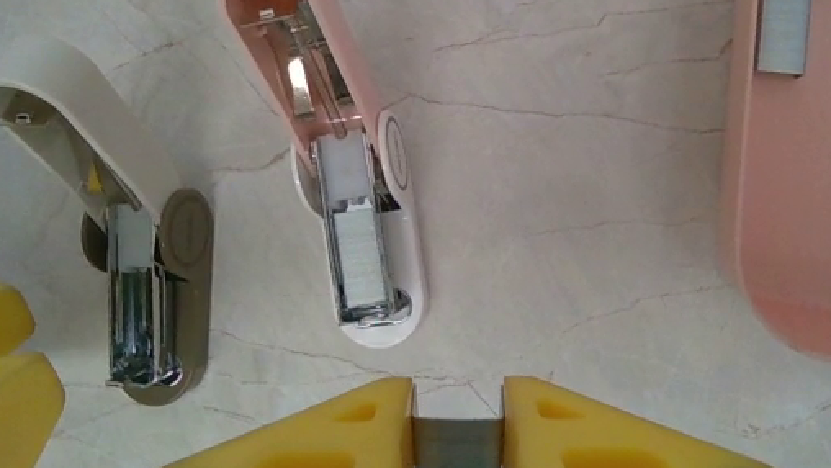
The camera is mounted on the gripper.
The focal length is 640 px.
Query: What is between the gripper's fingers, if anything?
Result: A grey strip that looks like staples
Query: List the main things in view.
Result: Two open staplers, a pink tray-like object, grey staple strips, yellow gripper fingers, a marbled surface
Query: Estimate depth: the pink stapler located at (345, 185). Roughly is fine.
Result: 7 inches
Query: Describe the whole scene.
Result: Two open staplers, one pink and white and the other cream and brown, lie on a pale marbled surface. The pink and white one has a strip of staples in its channel, while the other's channel looks empty. Yellow gripper fingers at the bottom hold a grey strip that looks like staples, and a pink tray-like object with a similar strip on it is partly visible on the right.
